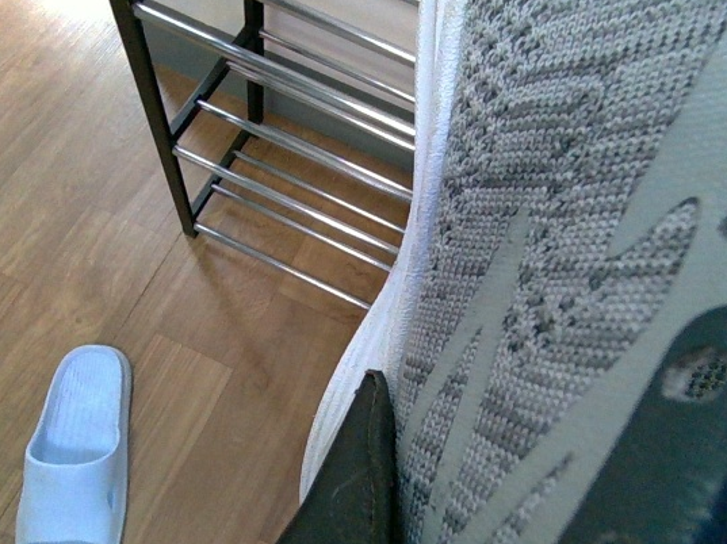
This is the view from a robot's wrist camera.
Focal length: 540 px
Between the surface at (20, 487) and the surface at (666, 198), the more distant from the lens is the surface at (20, 487).
The range from the camera to the pale blue slipper seen at (75, 470) is 554 mm.
From the camera's viewpoint, the farther of the surface at (521, 112) and the surface at (67, 390) is the surface at (67, 390).
